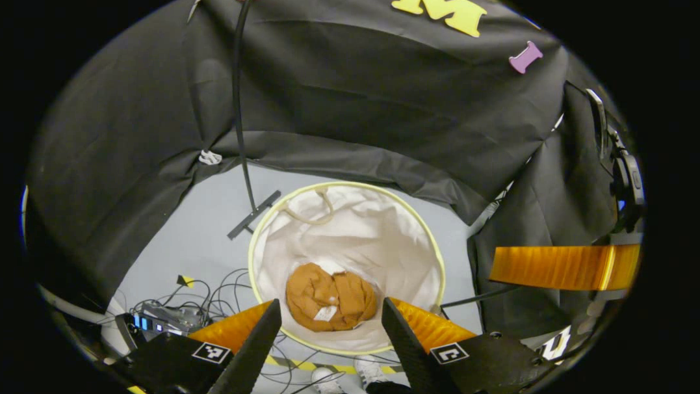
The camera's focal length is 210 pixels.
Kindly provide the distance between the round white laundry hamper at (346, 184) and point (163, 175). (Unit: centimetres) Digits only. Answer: 90.5
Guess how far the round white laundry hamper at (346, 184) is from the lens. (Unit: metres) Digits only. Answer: 0.464
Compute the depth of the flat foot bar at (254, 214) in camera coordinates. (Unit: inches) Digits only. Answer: 33.3
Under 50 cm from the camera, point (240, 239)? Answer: no
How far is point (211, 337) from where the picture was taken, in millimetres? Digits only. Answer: 67
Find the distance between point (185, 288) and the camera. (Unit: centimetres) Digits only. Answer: 57.0
